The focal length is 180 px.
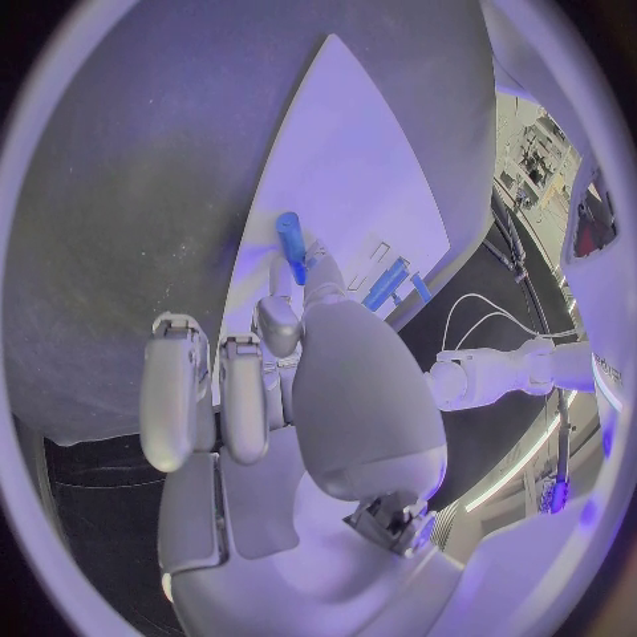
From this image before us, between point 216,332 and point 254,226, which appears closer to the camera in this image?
point 254,226

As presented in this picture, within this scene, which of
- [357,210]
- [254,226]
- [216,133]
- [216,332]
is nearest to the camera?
[216,133]

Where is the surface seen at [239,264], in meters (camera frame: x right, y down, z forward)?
(-0.049, -0.029, 0.114)

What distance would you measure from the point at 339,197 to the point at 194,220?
9.2 cm

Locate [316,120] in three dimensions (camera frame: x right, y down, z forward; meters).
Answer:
(0.002, -0.080, 0.069)

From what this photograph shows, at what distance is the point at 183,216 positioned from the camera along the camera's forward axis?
0.248ft

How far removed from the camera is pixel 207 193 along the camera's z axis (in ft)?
0.246

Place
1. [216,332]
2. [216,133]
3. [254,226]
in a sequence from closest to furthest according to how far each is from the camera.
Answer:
[216,133] → [254,226] → [216,332]

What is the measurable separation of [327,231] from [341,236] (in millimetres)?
17

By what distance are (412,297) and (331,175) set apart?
1.398 feet

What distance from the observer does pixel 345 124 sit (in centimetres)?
7.6

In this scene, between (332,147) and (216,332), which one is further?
(216,332)

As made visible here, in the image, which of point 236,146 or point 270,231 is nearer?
point 236,146

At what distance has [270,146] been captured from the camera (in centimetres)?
7.4

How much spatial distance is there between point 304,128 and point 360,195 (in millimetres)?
62

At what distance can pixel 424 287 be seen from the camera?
0.857ft

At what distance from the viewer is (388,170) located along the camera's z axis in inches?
4.33

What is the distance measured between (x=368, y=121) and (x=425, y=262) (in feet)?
0.863

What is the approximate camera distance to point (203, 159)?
0.062 metres

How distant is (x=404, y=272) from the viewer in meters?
0.181

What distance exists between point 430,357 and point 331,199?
0.764m

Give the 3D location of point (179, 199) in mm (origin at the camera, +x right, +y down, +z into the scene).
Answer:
(-67, -48, 68)

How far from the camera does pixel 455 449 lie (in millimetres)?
652
